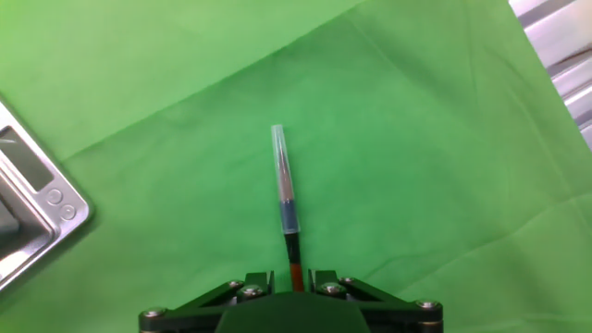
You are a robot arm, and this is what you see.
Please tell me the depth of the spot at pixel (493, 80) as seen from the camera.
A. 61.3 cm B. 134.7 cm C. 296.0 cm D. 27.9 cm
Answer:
D.
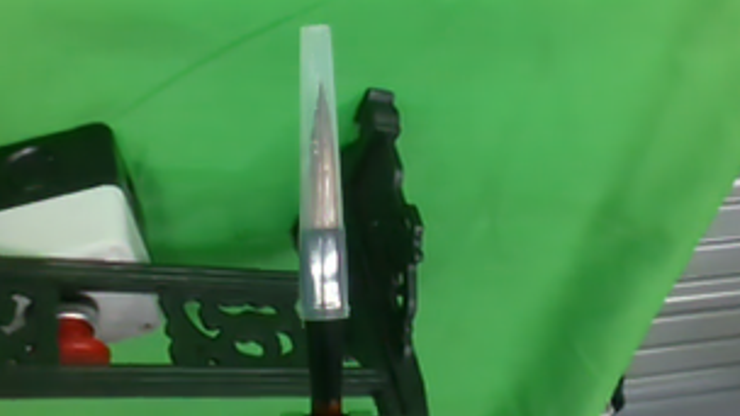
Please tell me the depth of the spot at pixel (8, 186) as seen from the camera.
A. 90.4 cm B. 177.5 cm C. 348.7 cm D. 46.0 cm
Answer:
D.
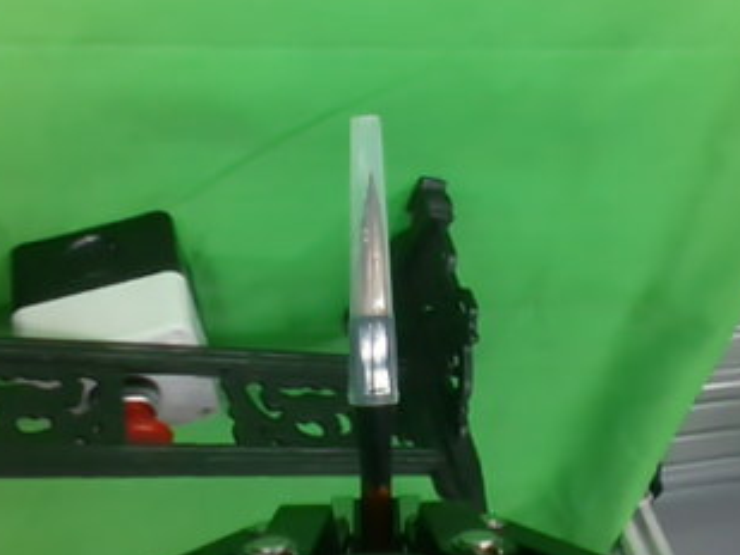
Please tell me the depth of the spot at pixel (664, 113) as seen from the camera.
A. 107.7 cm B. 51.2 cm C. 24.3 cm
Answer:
B.
